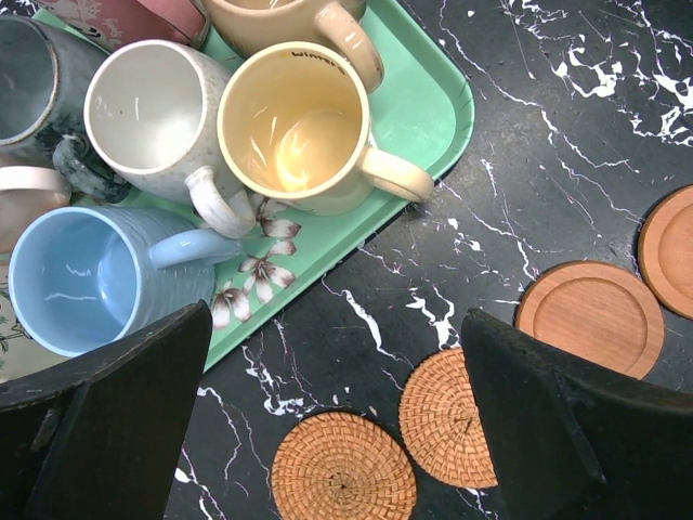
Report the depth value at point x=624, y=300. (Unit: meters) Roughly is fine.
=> About 0.27 m
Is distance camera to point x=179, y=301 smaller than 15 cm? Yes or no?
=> No
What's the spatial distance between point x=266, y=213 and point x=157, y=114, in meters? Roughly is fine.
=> About 0.10 m
